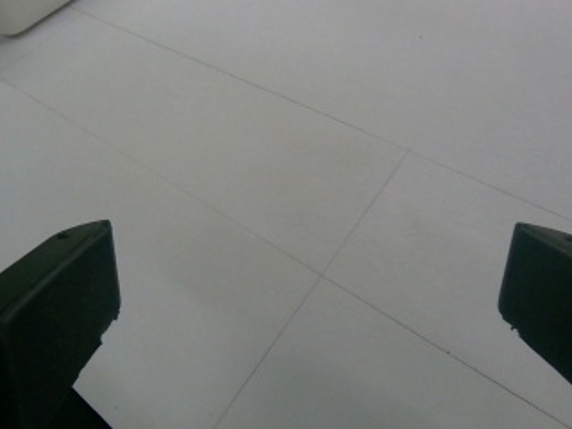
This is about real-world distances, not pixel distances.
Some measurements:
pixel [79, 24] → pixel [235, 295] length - 28.6 centimeters
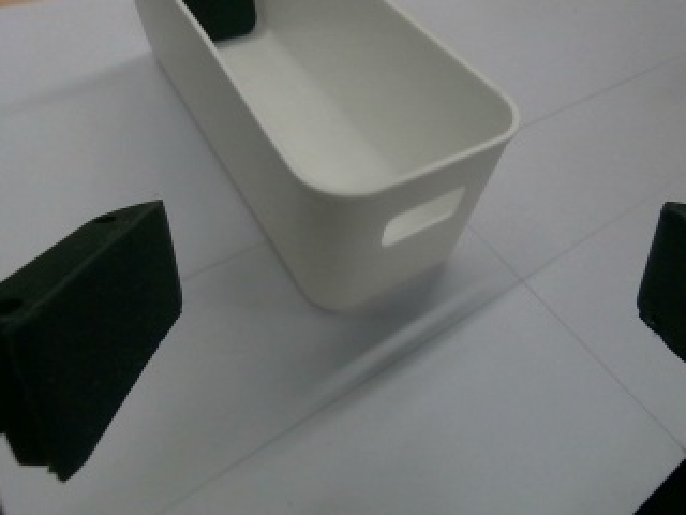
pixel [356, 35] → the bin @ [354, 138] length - 6.3 centimeters
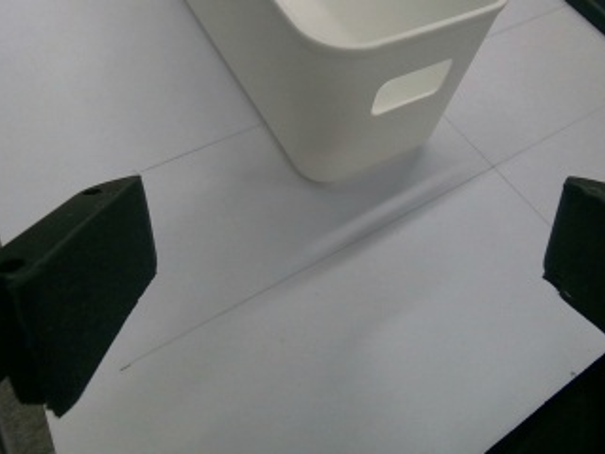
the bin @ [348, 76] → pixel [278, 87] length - 5.0 centimeters
